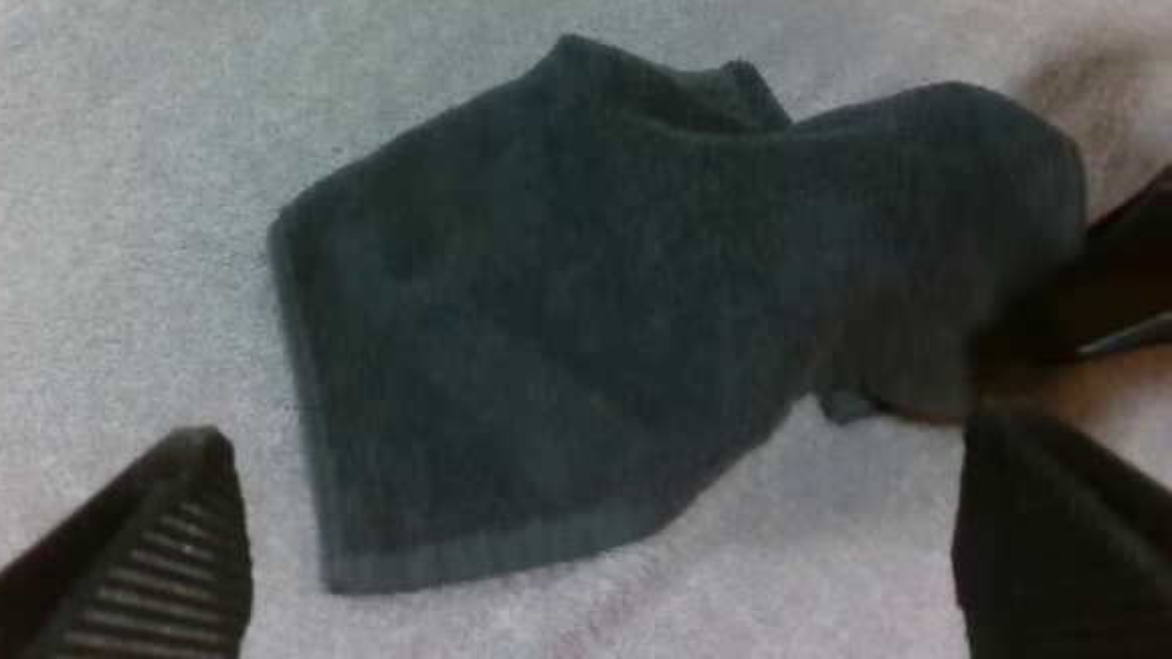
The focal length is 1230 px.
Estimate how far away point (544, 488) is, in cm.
39.8
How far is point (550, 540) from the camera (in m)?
0.390
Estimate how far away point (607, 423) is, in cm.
41.0
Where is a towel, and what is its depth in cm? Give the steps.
Location: (647, 318)
Opposite edges: (289, 354), (1084, 195)
Apparent span = sqrt((1084 - 289)^2 + (354 - 195)^2) = 811 px
Actual span: about 27.4 cm
Distance = focal length * actual span / apparent span = 1230 * 27.4 / 811 = 41.6 cm
